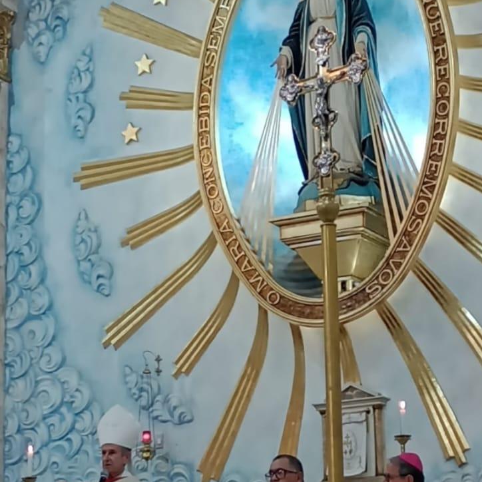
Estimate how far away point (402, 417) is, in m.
8.21
